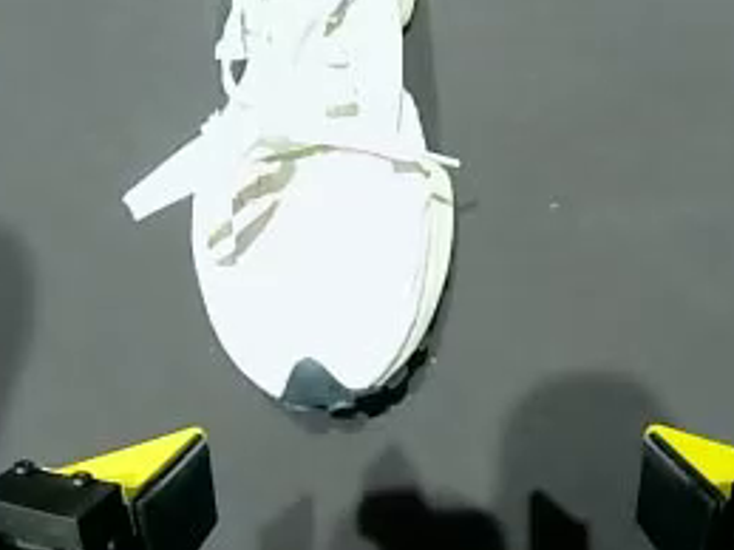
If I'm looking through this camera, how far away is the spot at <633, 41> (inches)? Approximately 11 in.
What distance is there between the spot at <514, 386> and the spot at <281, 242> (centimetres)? Approximately 11 cm.
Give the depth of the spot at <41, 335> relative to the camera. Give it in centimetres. Approximately 28 cm.
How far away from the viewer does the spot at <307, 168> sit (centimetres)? Approximately 22 cm.
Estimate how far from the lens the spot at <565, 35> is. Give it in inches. Approximately 12 in.
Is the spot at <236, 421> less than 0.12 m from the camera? Nope.
